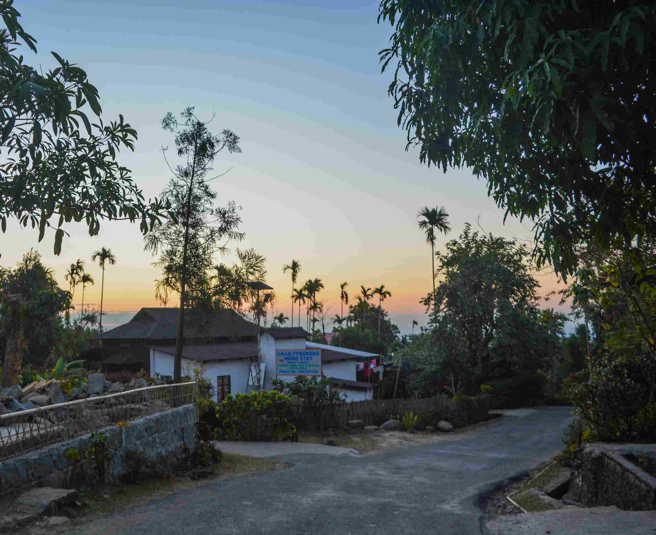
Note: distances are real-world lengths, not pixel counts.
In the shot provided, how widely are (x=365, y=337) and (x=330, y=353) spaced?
29.3 metres

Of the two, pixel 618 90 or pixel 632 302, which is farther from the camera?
pixel 632 302

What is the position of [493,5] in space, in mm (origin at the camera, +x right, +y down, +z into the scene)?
(2016, -3205, 6410)

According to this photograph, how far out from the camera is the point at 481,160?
8.70 m

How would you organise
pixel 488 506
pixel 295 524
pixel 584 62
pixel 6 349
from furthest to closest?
1. pixel 6 349
2. pixel 488 506
3. pixel 295 524
4. pixel 584 62

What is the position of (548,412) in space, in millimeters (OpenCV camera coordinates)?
(12505, 8228, 29797)

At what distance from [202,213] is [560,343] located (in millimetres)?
25404

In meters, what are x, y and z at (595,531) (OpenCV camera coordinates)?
(3.23, 3.19, 6.34)

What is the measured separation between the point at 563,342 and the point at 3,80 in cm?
3904

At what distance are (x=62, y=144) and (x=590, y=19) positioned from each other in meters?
6.83

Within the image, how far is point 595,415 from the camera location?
36.0ft

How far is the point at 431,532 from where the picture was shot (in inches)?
295

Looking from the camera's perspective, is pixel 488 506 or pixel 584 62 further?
pixel 488 506

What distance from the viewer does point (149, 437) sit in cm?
1034

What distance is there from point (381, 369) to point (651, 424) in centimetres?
2813

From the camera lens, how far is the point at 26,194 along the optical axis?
18.2ft

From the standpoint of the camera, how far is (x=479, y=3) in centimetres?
710

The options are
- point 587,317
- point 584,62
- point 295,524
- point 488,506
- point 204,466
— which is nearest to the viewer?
point 584,62

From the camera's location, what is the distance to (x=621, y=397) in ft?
33.9

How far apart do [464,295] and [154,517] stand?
2701cm

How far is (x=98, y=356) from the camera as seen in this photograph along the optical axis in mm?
36906

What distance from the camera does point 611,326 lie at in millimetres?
10961
